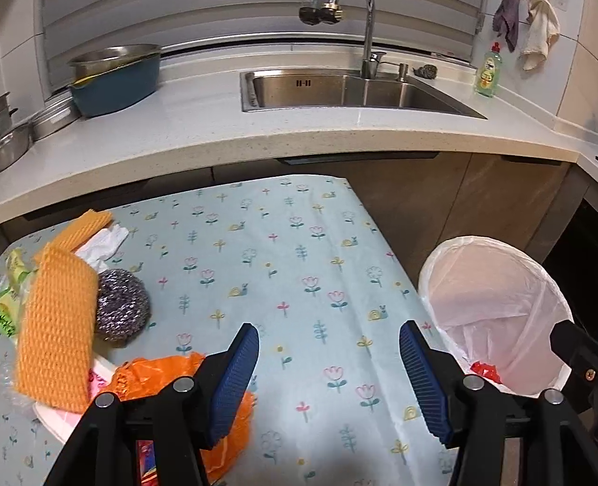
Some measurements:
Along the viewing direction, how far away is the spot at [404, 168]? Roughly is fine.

The spot at [404, 168] sits about 0.51 m away.

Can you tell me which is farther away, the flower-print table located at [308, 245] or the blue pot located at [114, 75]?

The blue pot, I'd say.

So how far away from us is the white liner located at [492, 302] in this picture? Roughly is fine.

0.40 m.

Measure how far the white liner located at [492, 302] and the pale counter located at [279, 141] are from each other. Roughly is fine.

I'd say 0.43 m.

